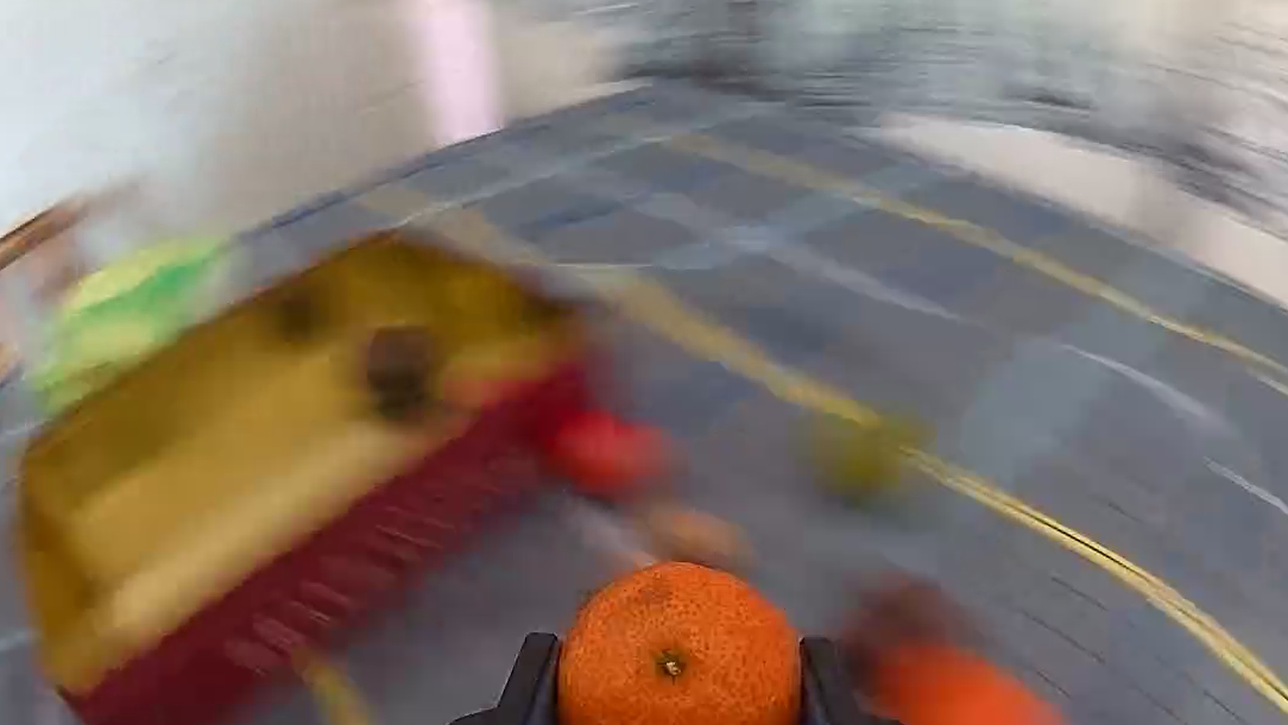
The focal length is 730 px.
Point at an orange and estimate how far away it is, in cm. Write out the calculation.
Position in the image: (681, 674)
Endpoints: (559, 684), (800, 684)
Apparent size = 800 − 559 = 241 px
Actual size ≈ 3.6 cm
Depth = focal length × actual size / apparent size = 730 × 3.6 / 241 = 10.9 cm
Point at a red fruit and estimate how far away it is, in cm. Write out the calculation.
Position in the image: (601, 454)
Endpoints: (554, 438), (659, 475)
Apparent size = √((659 − 554)² + (475 − 438)²) = 111 px
Actual size ≈ 4.3 cm
Depth = focal length × actual size / apparent size = 730 × 4.3 / 111 = 28.3 cm
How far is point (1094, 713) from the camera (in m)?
0.190
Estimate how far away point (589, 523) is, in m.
0.265
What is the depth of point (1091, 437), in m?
0.284
